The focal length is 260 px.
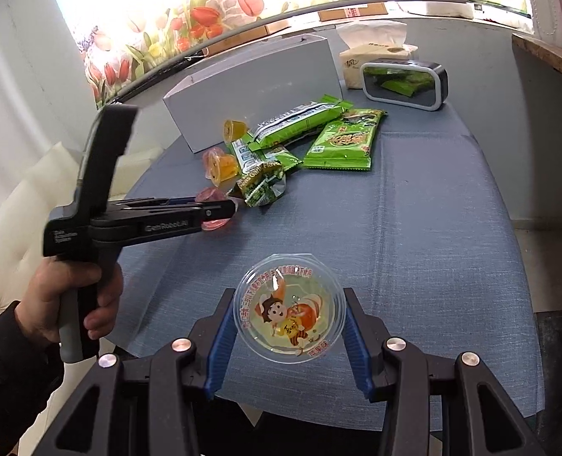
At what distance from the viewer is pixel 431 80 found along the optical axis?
278mm

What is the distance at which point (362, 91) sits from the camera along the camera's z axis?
16.44 inches

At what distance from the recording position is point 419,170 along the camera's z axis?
0.237m

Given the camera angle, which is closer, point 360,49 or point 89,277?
point 89,277

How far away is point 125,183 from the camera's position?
3.522 feet

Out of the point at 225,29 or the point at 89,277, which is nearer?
the point at 89,277

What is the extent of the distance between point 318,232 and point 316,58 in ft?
0.975

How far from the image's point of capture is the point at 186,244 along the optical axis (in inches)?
10.75

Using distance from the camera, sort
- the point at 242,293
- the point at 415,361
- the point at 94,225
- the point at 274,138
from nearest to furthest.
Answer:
1. the point at 415,361
2. the point at 242,293
3. the point at 94,225
4. the point at 274,138

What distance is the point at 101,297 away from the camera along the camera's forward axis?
170 mm

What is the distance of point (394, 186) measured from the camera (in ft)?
0.764

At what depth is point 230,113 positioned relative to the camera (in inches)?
15.68

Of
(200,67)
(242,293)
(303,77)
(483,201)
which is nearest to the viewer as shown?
(242,293)

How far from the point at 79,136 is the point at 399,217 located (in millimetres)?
1600

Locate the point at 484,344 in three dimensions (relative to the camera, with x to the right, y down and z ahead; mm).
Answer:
(132, 76, 116)

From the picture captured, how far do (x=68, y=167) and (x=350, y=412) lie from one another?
1.514m

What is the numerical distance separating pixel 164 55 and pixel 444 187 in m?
0.804

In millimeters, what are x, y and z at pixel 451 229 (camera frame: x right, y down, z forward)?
(141, 1, 182)

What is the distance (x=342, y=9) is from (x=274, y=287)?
0.847 meters

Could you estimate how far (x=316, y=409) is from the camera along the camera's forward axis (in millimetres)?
132

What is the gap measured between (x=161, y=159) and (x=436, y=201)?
500 mm

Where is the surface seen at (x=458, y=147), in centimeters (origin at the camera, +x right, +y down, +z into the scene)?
(20.7, -9.5, 24.1)

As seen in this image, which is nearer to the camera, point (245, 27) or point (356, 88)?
point (356, 88)
